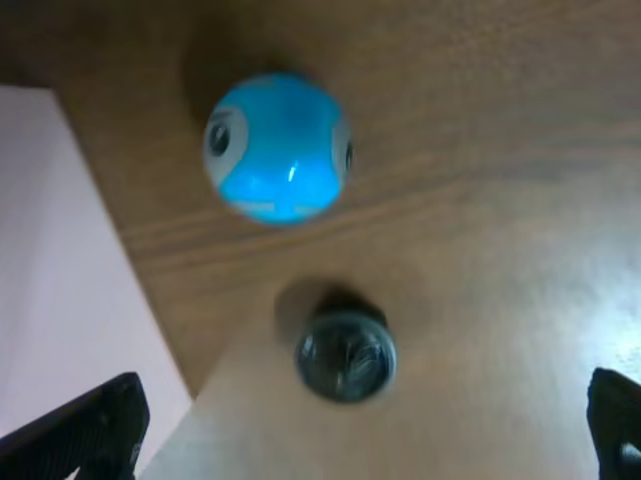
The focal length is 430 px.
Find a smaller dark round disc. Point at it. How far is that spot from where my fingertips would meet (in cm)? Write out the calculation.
Where the fingertips would meet: pixel (354, 397), depth ~ 9.5 cm
Smaller dark round disc: pixel (347, 355), depth ~ 21.3 cm
Forward = object depth - fingertip depth = 21.3 - 9.5 = 11.8 cm
Right of the fingertips ~ -0.3 cm
Down from the fingertips ~ 2.3 cm
Straight-line distance = sqrt(forward**2 + right**2 + down**2) = sqrt(11.8**2 + (-0.3)**2 + 2.3**2) = 12.0 cm
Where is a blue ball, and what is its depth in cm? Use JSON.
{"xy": [277, 147], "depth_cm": 15.6}
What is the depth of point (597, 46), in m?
0.188
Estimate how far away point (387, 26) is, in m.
0.194
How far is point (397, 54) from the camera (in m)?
0.197
